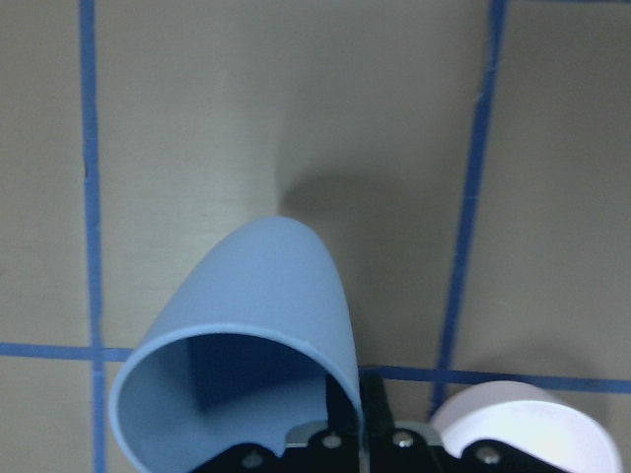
the spot at [297, 228] camera depth	24 centimeters
Distance (the spot at [493, 188], the spot at [297, 228])	14 centimeters
camera-to-spot at [493, 91] distance	28 centimeters
range the spot at [186, 382] to the spot at [96, 29]	23 centimeters
far object the spot at [96, 29] vs the spot at [347, 404]	the spot at [96, 29]
the spot at [186, 382] z distance from camera	18 centimeters
distance from camera to the spot at [40, 255]	32 centimeters
distance camera to the spot at [493, 188]	30 centimeters
